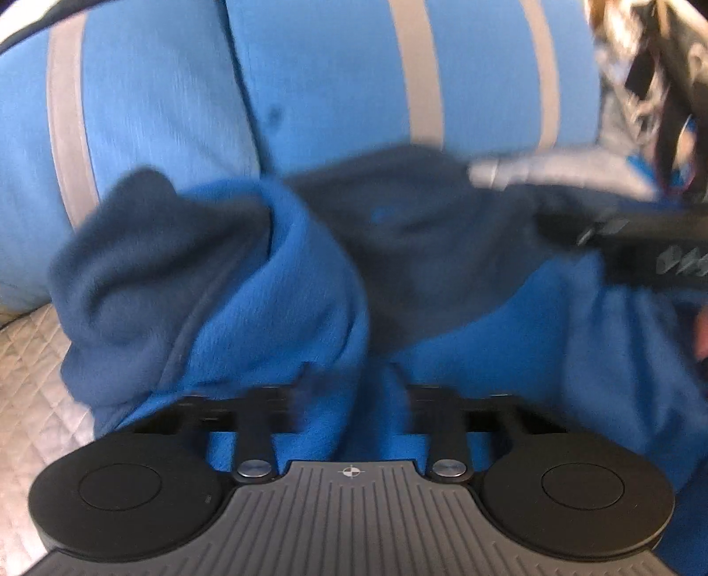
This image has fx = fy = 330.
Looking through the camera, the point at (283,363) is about 0.15 m away.
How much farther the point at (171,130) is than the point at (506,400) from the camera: 0.14 m.
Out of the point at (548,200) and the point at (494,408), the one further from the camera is the point at (548,200).
